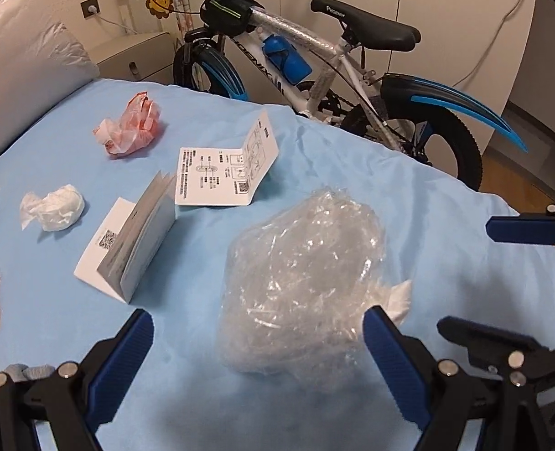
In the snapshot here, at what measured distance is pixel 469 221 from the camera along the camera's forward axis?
24.2cm

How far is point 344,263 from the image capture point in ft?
0.420

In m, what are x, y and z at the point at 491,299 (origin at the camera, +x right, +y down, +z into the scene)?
(0.193, 0.063, 0.190)

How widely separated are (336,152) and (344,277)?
0.210 metres

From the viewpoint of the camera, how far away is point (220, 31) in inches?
24.56

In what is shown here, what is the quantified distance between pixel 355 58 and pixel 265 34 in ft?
0.787

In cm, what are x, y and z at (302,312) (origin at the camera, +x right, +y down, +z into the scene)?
(1.2, 4.0, 12.5)

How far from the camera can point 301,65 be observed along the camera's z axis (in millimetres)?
646

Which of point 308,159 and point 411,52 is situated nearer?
point 308,159

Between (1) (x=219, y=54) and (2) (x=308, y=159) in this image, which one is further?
(1) (x=219, y=54)

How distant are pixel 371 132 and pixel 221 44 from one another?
552 millimetres

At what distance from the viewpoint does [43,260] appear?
8.35 inches

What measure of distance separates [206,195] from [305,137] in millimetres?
139

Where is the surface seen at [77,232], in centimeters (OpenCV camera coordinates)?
(-20.4, 0.6, 23.4)

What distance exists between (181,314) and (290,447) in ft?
0.398

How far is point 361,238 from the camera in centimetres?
13.1

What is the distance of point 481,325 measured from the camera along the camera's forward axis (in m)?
0.092

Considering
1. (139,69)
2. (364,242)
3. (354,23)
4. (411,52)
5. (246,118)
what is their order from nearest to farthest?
(364,242), (246,118), (354,23), (411,52), (139,69)

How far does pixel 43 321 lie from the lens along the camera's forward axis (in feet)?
0.568

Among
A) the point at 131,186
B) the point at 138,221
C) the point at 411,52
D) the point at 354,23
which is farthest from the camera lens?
the point at 411,52

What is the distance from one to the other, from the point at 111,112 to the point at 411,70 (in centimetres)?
81.2

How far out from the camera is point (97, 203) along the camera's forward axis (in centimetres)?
25.9

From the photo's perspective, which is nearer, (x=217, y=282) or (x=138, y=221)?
(x=138, y=221)
